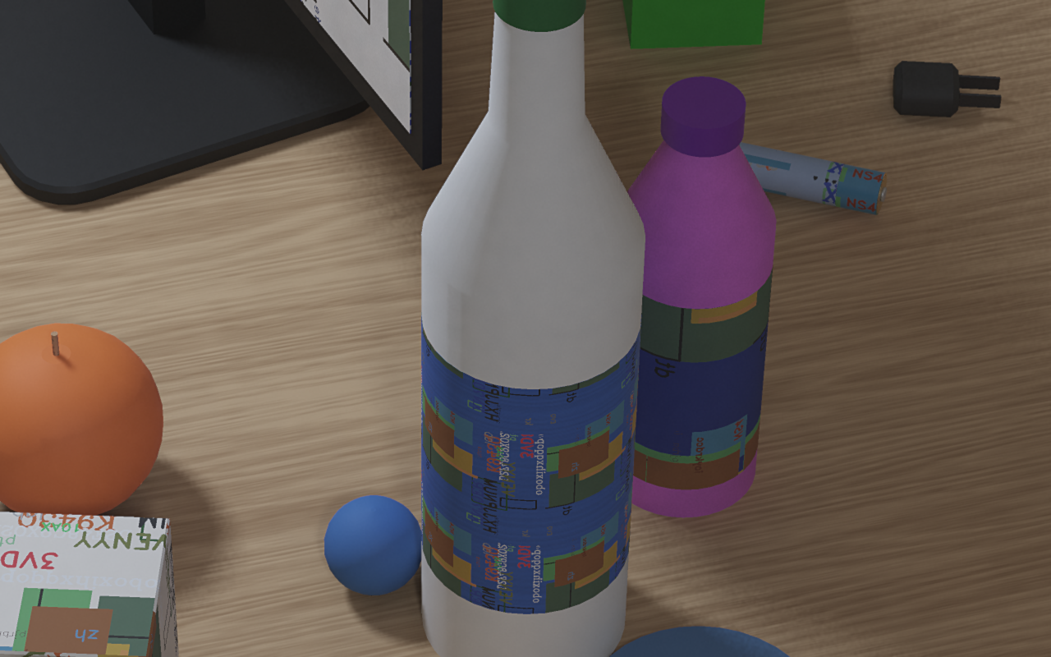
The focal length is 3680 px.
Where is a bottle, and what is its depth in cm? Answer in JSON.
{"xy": [701, 305], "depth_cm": 133.9}
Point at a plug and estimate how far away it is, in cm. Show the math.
Position in the image: (938, 89)
Endpoints: (945, 117), (948, 63)
Size in the image = √((948 − 945)² + (117 − 63)²) = 54 px
True size ≈ 2.4 cm
Depth = focal length × true size ÷ size in the image = 3680 × 2.4 ÷ 54 = 163.6 cm
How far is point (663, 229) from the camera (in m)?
1.33
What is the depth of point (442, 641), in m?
1.35
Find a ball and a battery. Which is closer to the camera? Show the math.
Ball: at (374, 545), depth ≈ 135.3 cm
Battery: at (817, 179), depth ≈ 154.0 cm
Compare the depths: 135.3 < 154.0
Answer: ball
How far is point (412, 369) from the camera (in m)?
1.47
